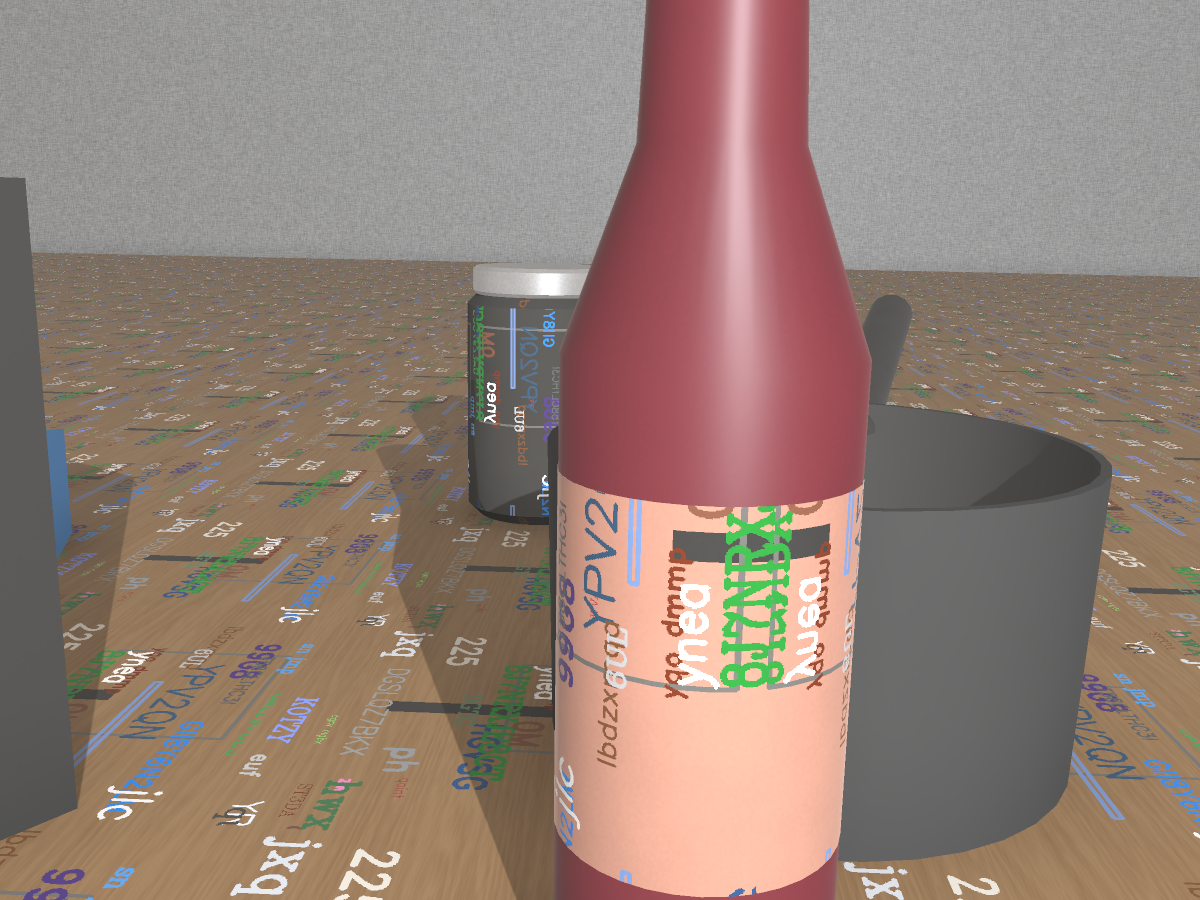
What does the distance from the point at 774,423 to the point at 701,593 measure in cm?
3.2

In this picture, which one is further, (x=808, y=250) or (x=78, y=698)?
(x=78, y=698)

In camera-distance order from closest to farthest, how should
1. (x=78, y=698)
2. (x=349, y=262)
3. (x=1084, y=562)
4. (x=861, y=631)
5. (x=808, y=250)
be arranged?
1. (x=808, y=250)
2. (x=861, y=631)
3. (x=1084, y=562)
4. (x=78, y=698)
5. (x=349, y=262)

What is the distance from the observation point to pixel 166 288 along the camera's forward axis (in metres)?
2.243

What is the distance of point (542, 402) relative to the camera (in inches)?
23.14

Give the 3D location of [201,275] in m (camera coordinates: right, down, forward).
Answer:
(-0.936, -0.410, 2.671)

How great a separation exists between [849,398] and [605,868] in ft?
0.330

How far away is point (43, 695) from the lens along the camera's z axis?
0.303 m

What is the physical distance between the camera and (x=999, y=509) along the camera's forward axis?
0.918 feet

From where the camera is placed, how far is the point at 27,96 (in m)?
3.594

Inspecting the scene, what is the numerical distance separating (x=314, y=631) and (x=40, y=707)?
0.152 metres

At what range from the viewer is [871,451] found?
17.05 inches

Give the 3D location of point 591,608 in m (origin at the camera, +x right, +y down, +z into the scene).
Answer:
(-0.002, 0.029, 0.211)

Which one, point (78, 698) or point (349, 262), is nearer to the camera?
point (78, 698)

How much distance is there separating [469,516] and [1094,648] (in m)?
0.321

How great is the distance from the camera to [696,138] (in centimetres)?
19.8

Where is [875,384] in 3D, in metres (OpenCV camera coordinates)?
(0.111, -0.026, 0.460)

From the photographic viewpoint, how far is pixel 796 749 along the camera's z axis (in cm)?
21.0

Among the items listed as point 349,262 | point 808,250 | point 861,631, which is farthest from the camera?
point 349,262

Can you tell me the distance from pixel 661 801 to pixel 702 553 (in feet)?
0.159

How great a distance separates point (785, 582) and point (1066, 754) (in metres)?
0.174

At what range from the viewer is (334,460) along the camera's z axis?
0.753m
